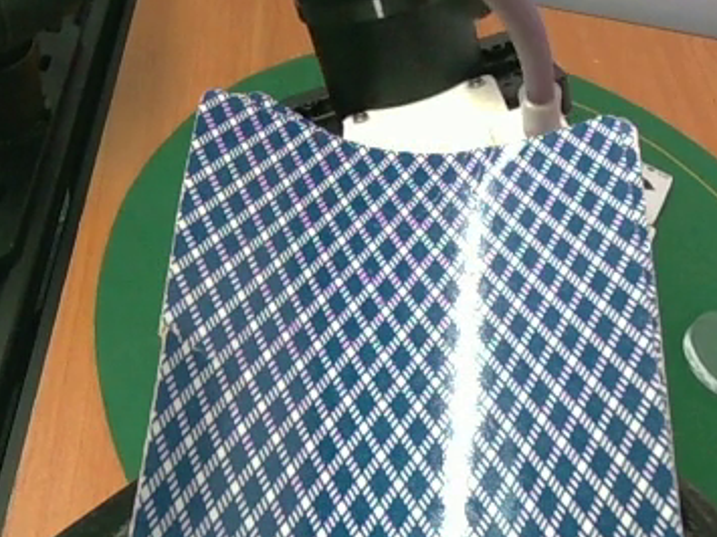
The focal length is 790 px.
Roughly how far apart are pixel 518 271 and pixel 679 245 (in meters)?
0.494

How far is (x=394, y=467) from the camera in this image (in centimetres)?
7.8

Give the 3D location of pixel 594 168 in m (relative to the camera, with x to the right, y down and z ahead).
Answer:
(0.028, -0.012, 0.092)

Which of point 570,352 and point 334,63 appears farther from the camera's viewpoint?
point 334,63

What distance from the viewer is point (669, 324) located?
1.608 feet

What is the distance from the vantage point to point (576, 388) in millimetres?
79

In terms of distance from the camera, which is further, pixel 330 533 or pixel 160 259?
pixel 160 259

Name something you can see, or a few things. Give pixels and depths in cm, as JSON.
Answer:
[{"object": "deck", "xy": [417, 439], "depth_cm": 7.9}]

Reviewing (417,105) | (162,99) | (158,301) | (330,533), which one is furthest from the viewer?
(162,99)

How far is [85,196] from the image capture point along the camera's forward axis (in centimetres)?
47.4

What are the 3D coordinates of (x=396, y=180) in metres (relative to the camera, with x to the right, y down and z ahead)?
(0.005, -0.010, 0.093)

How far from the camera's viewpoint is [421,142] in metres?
0.257

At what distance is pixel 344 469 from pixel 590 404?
0.083ft

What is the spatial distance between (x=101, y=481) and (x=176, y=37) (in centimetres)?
32.5

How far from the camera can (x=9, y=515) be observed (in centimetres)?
35.6

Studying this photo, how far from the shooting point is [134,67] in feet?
1.766

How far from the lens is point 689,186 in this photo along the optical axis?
0.576 meters
